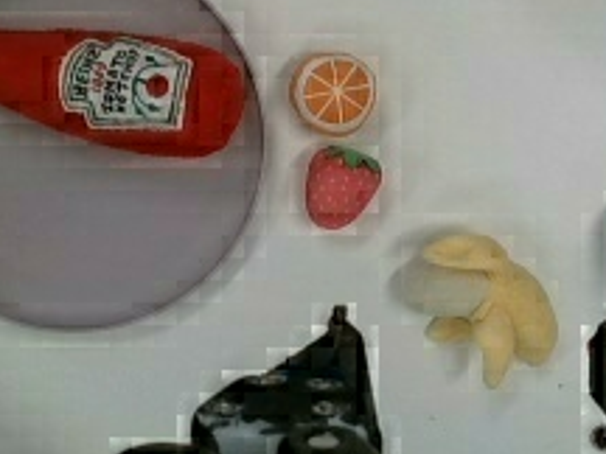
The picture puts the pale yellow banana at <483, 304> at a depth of 588 mm.
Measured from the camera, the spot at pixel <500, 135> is 600 mm away.
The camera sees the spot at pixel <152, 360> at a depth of 602 mm.
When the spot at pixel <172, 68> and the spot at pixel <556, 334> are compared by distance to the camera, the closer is the spot at pixel <172, 68>.
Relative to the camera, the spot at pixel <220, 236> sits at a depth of 594 mm.
